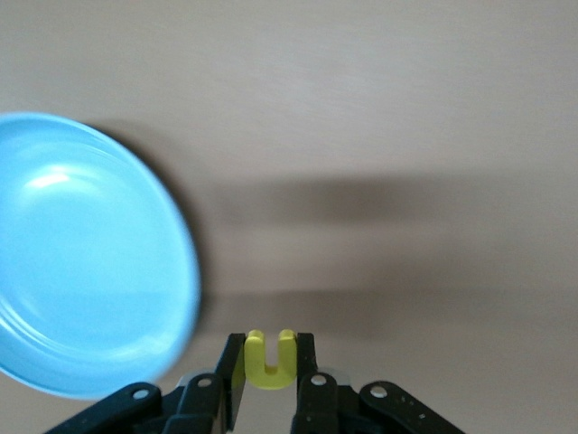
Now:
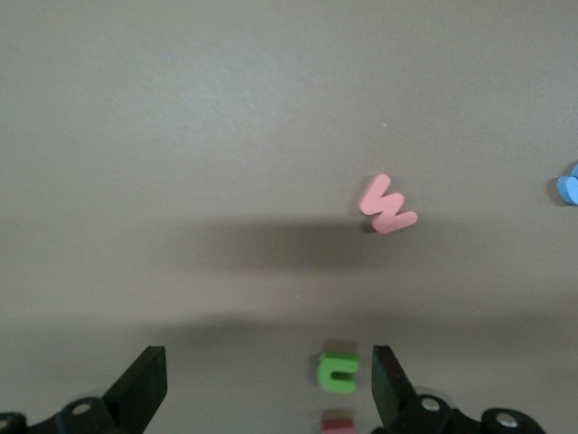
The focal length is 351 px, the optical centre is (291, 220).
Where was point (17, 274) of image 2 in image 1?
[385, 360]
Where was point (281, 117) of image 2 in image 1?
out of view
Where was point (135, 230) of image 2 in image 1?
[500, 324]
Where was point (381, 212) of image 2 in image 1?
out of view
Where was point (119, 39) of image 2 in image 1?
[507, 155]
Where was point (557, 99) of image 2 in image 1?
out of view
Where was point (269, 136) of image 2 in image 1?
out of view
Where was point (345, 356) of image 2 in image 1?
out of view
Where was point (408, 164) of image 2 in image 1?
out of view
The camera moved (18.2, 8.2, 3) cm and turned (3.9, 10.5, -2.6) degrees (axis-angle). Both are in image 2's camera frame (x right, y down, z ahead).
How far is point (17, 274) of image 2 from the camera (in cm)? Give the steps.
In image 1: (385, 360)
Lens distortion: small
Corrected for the turn = (385, 360) rotated by (-3.9, -10.5, 2.6) degrees = (313, 387)
Disparity in x = 313 − 17 = 296 px
Pixels from centre = 313 − 291 = 22 px
Depth = (focal length × move right − pixels from centre × move ahead) ÷ disparity = (351 × 18.2 − 22 × 3) ÷ 296 = (6388.2 − 66) ÷ 296 = 6322.2 ÷ 296 = 21.4 cm
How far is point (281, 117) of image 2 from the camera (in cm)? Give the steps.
In image 1: out of view, so can't triangulate
Estimated depth ≈ 20.1 cm
